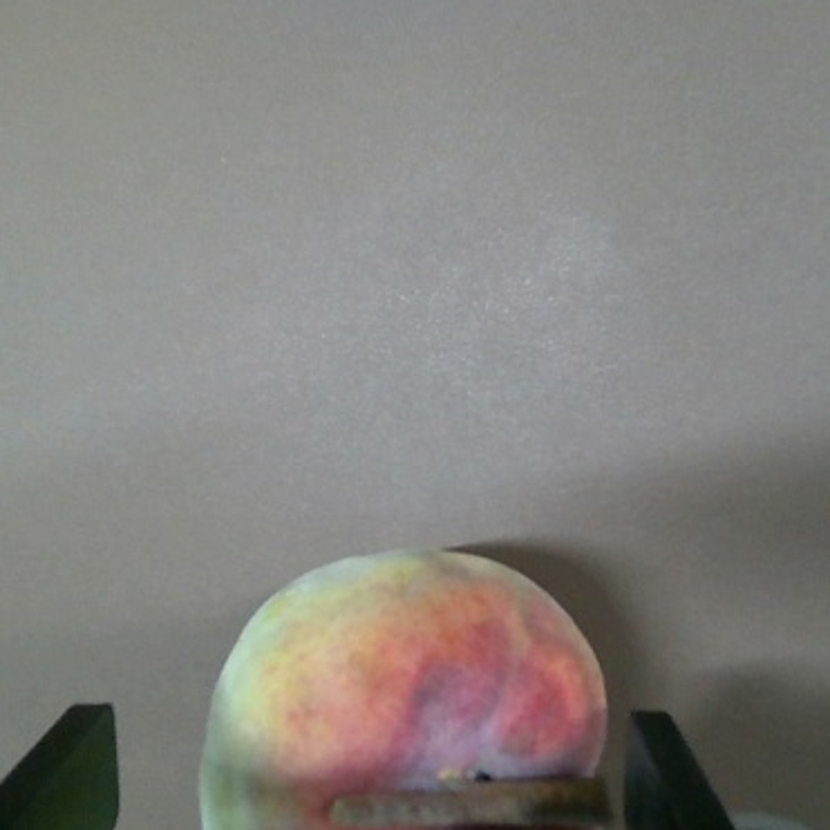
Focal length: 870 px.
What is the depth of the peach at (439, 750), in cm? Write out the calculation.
True span: about 7.0 cm
Opposite edges: (204, 750), (600, 750)
Span in pixels = 600 - 204 = 396 px
Depth = focal length * true span / span in pixels = 870 * 7.0 / 396 = 15.4 cm
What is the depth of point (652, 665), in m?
0.191
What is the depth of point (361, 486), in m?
0.213
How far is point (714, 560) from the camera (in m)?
0.187
